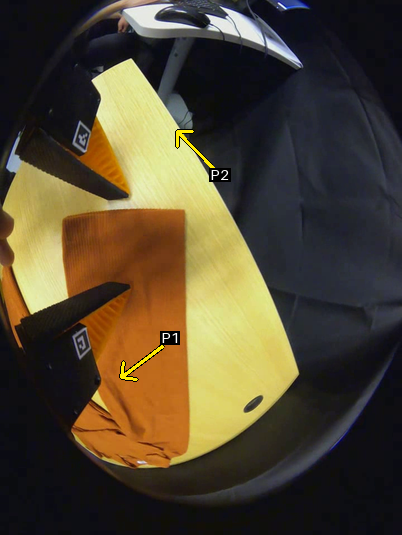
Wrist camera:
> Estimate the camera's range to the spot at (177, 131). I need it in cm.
12.5cm
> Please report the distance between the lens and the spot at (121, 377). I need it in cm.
14.6cm
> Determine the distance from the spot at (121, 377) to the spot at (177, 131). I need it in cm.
25.2cm
